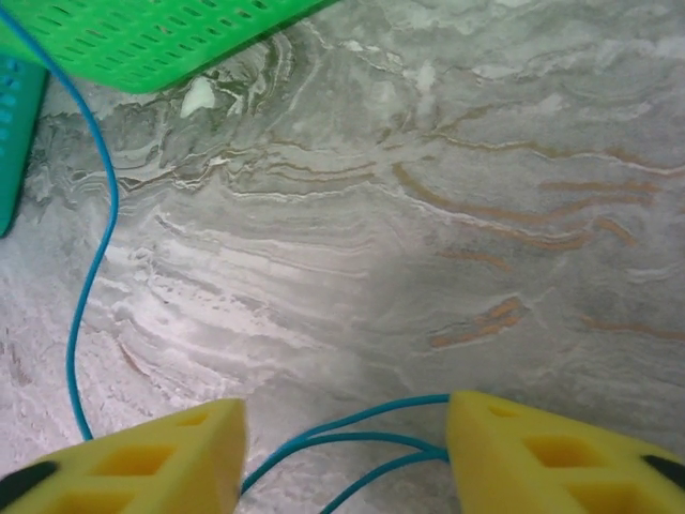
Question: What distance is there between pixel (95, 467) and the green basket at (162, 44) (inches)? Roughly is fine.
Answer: Straight line: 6in.

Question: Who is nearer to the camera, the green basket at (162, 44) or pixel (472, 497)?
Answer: That would be pixel (472, 497).

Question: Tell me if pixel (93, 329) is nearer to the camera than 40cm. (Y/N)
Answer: Y

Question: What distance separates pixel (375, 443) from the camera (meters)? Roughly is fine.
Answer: 0.11m.

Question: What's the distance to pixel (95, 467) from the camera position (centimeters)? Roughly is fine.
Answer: I'd estimate 6cm.

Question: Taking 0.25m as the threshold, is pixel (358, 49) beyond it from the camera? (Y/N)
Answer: N

